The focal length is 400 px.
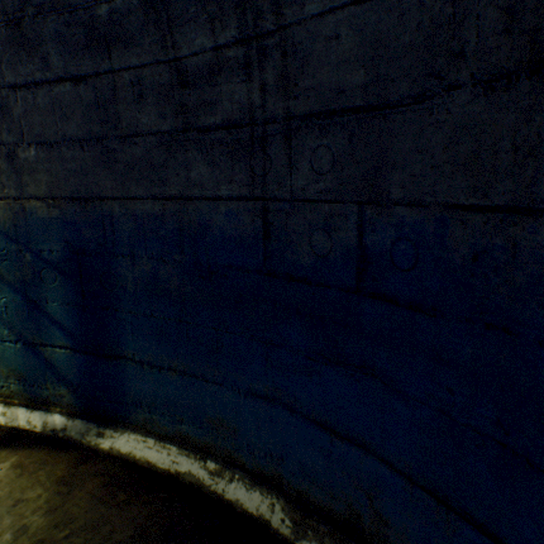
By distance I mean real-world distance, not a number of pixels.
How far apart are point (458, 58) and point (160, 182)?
1.50 meters

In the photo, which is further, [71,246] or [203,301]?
[71,246]

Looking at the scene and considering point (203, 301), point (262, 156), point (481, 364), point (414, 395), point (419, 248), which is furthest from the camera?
point (203, 301)

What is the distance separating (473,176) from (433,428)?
827 mm

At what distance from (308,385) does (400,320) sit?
0.59 meters

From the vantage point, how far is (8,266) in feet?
8.67

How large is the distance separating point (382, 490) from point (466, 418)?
1.82 feet

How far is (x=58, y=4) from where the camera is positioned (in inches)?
77.6

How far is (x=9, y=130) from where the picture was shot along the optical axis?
7.86 ft

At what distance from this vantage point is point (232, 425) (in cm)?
221

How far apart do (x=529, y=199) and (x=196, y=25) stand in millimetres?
1529

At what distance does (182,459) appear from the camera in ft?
7.89

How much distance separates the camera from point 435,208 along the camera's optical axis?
1247mm

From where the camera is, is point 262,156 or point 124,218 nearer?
point 262,156

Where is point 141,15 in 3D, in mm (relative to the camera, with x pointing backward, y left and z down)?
(-1853, 635, -1241)

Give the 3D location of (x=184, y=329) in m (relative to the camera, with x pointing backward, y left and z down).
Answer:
(-2.25, 0.49, 0.31)

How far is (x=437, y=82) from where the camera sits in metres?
1.17

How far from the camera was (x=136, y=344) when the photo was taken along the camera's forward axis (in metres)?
2.44

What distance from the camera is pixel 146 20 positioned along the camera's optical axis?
1854 mm

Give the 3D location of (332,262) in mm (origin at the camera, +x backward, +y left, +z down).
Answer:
(-1611, -235, -43)

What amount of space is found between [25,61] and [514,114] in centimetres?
248

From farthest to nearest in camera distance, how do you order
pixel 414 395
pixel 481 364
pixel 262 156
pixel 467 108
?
pixel 262 156 > pixel 414 395 > pixel 481 364 > pixel 467 108

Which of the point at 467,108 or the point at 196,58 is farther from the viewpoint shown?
the point at 196,58
